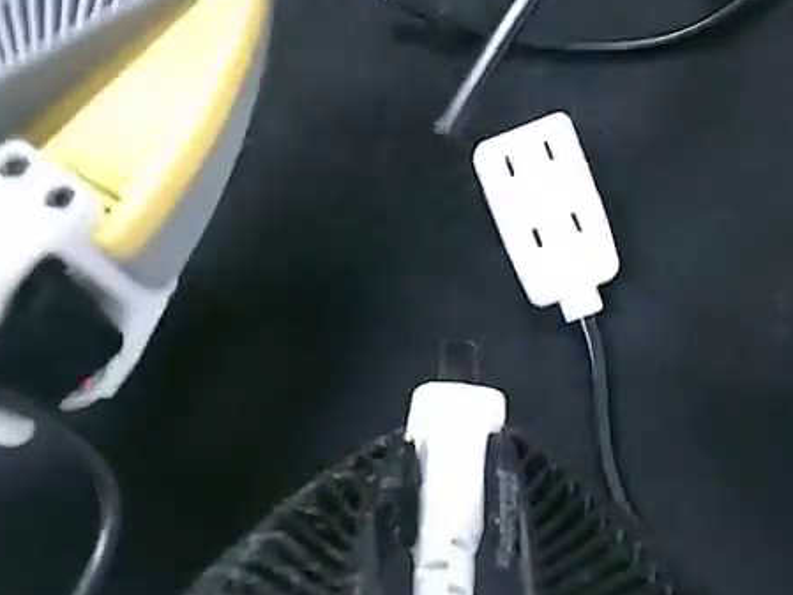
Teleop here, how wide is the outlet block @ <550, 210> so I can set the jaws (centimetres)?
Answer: Roughly 2.9 centimeters
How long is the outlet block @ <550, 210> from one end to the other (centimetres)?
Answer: Roughly 5.6 centimeters
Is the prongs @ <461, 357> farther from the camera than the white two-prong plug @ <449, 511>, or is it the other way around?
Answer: The prongs
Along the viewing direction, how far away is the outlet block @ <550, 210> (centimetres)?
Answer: Roughly 22.3 centimeters
